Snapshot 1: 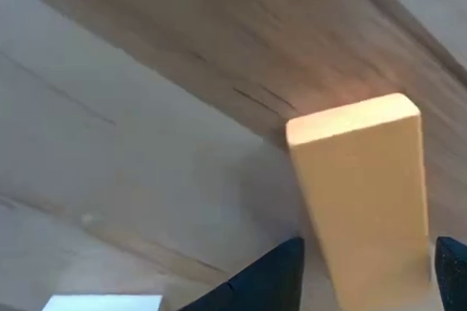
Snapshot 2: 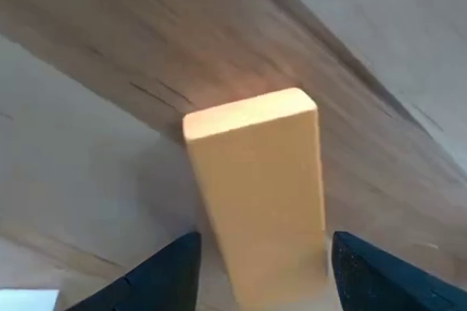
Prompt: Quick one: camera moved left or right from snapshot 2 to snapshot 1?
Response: left

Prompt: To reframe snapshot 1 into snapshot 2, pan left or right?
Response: right

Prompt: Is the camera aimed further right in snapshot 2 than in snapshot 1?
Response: yes

